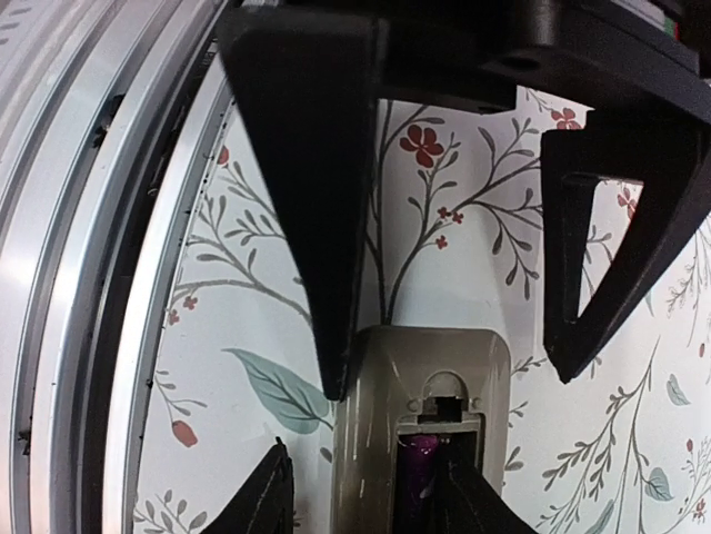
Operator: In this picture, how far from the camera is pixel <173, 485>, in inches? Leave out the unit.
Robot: 3.5
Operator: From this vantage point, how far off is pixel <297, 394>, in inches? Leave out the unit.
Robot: 4.0
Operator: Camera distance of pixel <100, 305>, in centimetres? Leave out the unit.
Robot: 10.4
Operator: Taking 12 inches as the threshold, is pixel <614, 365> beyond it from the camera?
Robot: No.
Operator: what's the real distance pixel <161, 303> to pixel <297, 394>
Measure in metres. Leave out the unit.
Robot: 0.049
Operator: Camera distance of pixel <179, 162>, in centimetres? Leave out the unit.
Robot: 11.3
